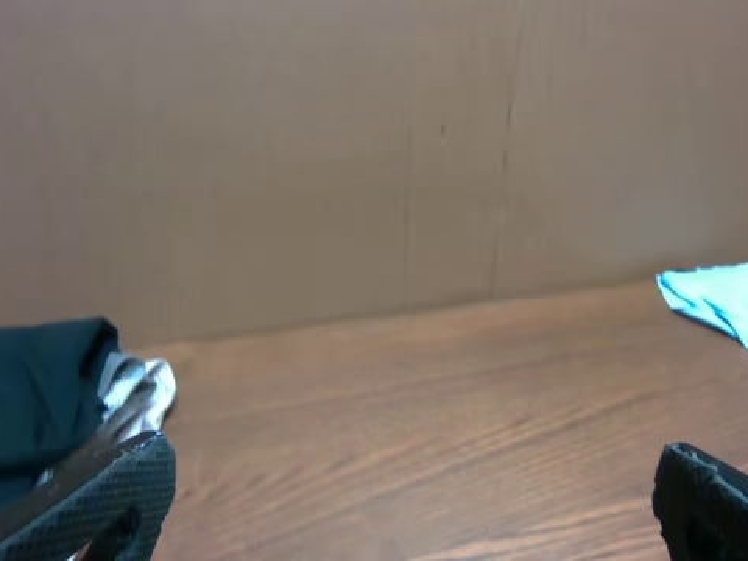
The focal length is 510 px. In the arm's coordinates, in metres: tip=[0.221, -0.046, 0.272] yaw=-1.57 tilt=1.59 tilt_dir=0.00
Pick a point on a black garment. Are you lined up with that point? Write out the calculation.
Black garment: at (8, 404)
Where the gripper would land if lowered vertically: below the image
Offset right in the image ≈ -0.268 m
Offset up in the image ≈ 0.198 m
Image right, in the arm's axes = (cos(yaw), sin(yaw)) = (cos(-1.57), sin(-1.57)) = (0.001, -1.000)
Image up, in the arm's axes = (-sin(yaw), cos(yaw)) = (1.000, 0.001)
Move = offset right · image right + offset up · image up = -0.268 · (0.001, -1.000) + 0.198 · (1.000, 0.001) = (0.198, 0.268) m
New position = tip + move = (0.221, -0.046) + (0.198, 0.268) = (0.419, 0.222) m
Length of the move = √(0.198² + 0.268²) = 0.333 m
Lined up (within 0.02 m)? 0.333 ≥ 0.02, so no
